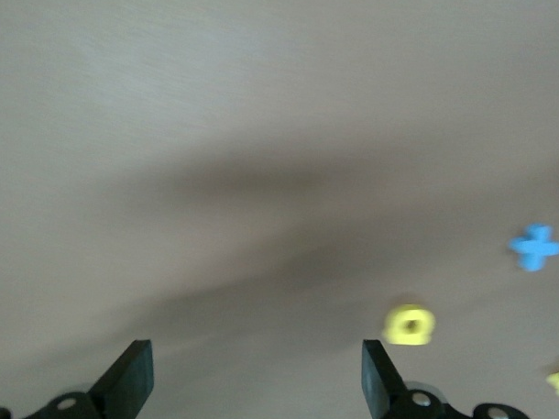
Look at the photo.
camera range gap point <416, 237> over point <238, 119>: 3.2 cm
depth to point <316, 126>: 19.2 cm
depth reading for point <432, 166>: 20.8 cm
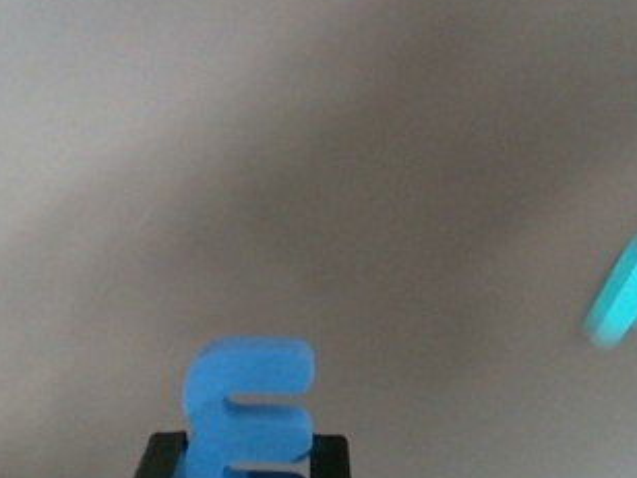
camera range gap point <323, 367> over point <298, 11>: 4.4 cm
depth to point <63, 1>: 20.1 cm
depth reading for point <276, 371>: 15.7 cm
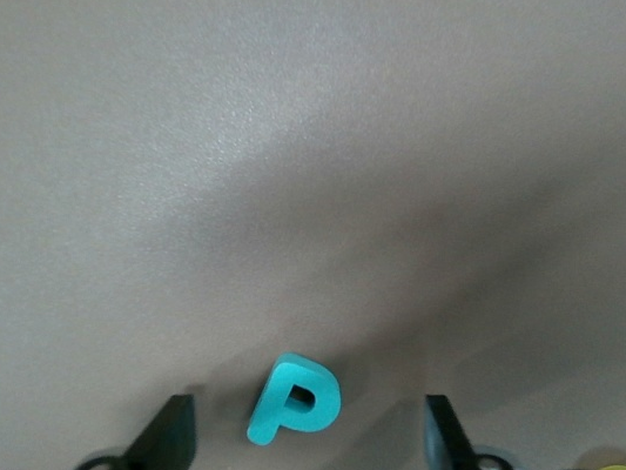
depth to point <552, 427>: 15.7 cm
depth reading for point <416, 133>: 14.5 cm
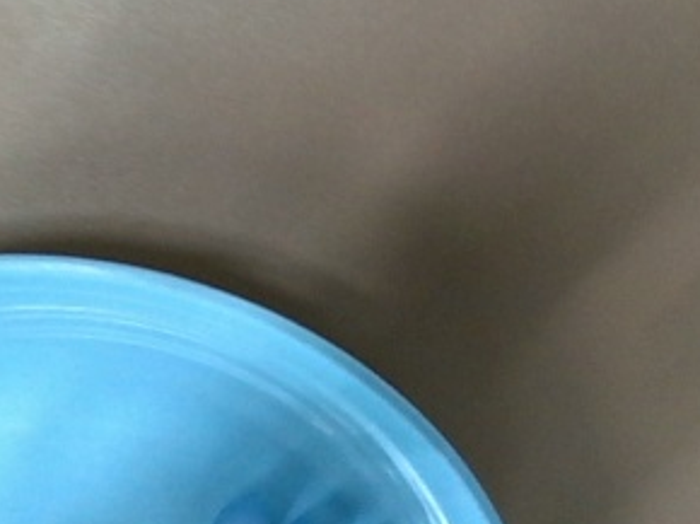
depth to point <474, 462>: 20.1 cm
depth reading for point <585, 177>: 19.0 cm
